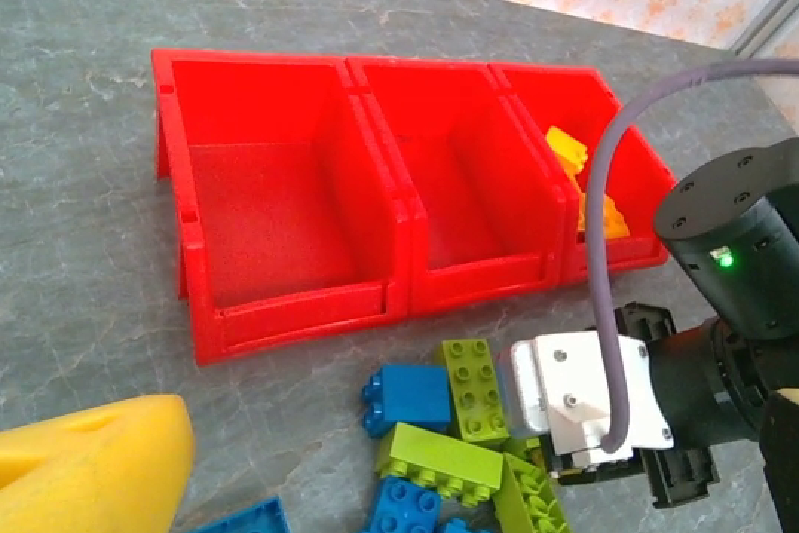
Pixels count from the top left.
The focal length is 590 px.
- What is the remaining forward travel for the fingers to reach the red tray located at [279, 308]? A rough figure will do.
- 0.19 m forward.
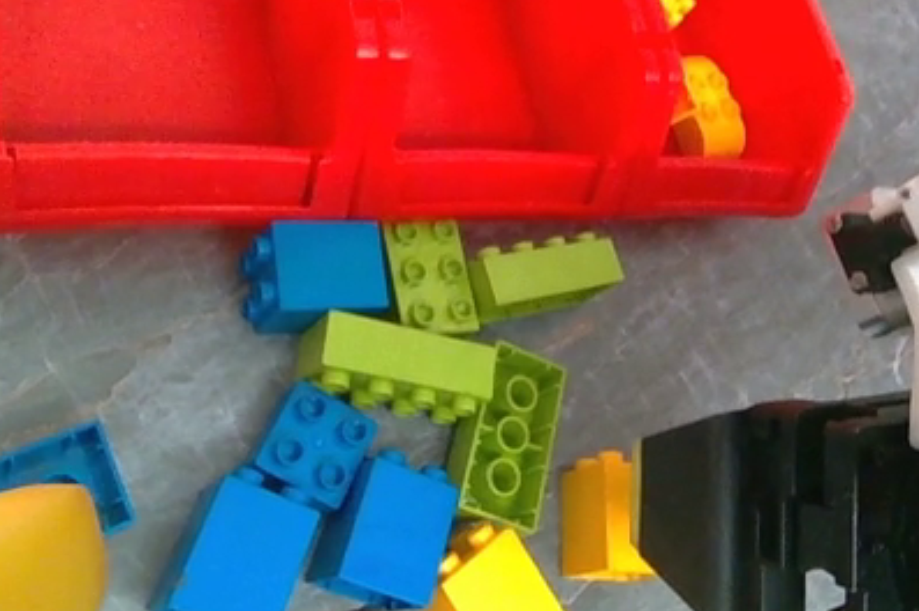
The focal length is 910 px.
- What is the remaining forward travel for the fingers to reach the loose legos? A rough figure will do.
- 0.18 m forward.
